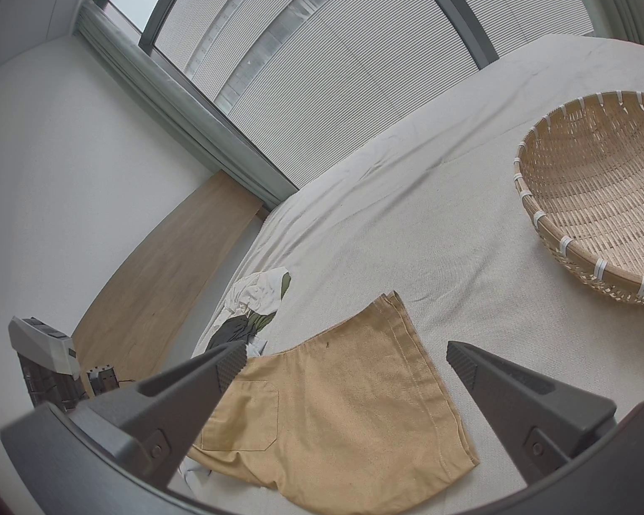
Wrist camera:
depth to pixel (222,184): 134 cm
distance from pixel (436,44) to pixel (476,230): 111 cm
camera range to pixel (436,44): 65 cm
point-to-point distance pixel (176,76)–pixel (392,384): 186 cm
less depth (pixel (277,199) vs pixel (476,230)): pixel (476,230)
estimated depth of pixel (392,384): 22 cm
